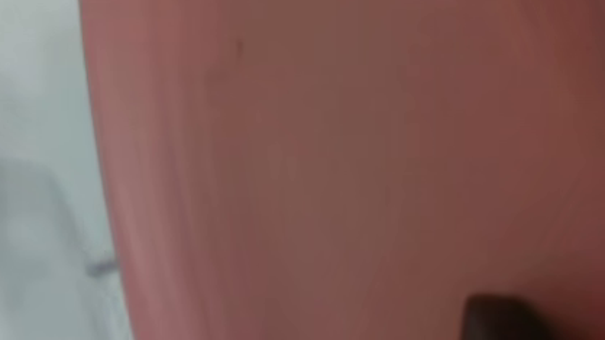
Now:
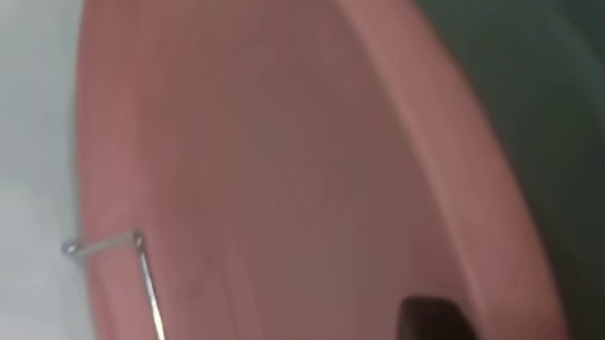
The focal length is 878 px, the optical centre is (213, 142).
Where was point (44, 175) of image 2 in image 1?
[72, 222]
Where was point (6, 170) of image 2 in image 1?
[43, 218]
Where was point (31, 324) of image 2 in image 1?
[71, 337]
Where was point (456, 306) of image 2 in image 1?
on the gripper
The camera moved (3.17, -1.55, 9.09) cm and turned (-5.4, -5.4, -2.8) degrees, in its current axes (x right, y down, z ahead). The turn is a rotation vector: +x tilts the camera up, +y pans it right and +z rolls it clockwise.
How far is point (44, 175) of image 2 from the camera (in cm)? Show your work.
Same point in image 1: (72, 222)
Lens distortion: small
Without the rotation = (72, 222) rotated by (5.4, 5.4, 2.8) degrees = (155, 134)
Disparity in x = 155 − 44 = 111 px
Pixels from centre = 155 − 213 = -58 px
Depth = (focal length × move right − pixels from centre × move ahead) / disparity = (878 × 3.17 − (-58) × 9.09) / 111 = (2783.26 − (-527.22)) / 111 = 3310.48 / 111 = 29.8 cm
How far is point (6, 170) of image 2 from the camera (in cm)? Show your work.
Same point in image 1: (43, 218)
Lens distortion: small
Without the rotation = (43, 218) rotated by (5.4, 5.4, 2.8) degrees = (127, 128)
Disparity in x = 127 − 6 = 121 px
Pixels from centre = 127 − 213 = -86 px
Depth = (focal length × move right − pixels from centre × move ahead) / disparity = (878 × 3.17 − (-86) × 9.09) / 121 = (2783.26 − (-781.74)) / 121 = 3565 / 121 = 29.5 cm
